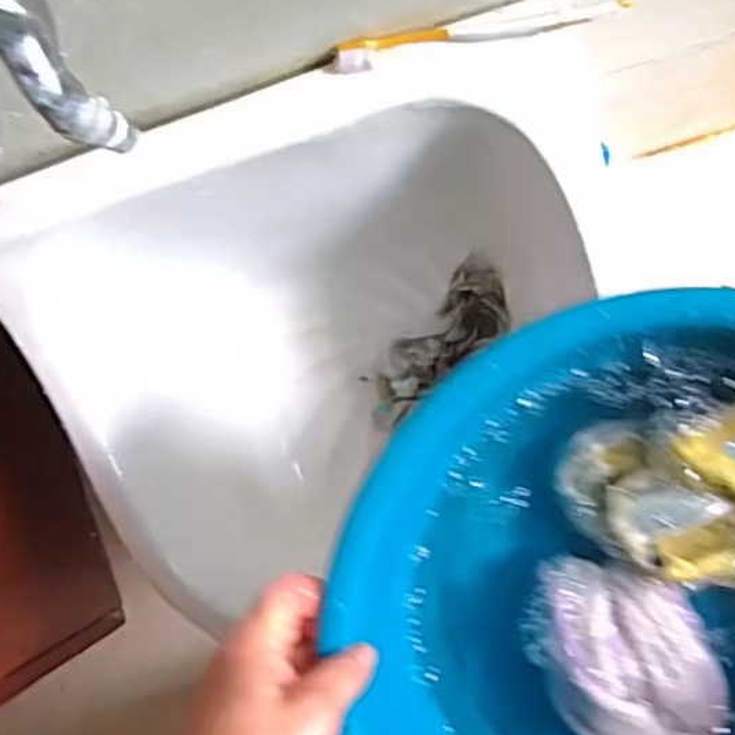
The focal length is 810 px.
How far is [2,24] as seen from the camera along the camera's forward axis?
311mm

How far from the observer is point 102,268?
2.181 ft

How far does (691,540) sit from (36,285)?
1.558 feet

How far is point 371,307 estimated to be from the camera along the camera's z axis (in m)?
0.848

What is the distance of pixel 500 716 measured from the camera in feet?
1.553

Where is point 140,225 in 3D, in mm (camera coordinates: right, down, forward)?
(-167, -107, 690)

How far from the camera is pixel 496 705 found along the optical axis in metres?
0.475

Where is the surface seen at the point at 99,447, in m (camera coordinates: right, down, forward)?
(-0.186, 0.062, 0.638)

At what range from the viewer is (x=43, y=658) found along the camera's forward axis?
0.784 m

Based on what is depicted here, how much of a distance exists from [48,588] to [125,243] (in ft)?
1.115

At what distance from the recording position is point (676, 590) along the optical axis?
41.8cm

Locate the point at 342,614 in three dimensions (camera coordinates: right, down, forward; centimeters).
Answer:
(-0.9, 11.9, 38.6)

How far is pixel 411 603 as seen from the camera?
1.458 feet

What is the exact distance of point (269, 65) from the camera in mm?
513
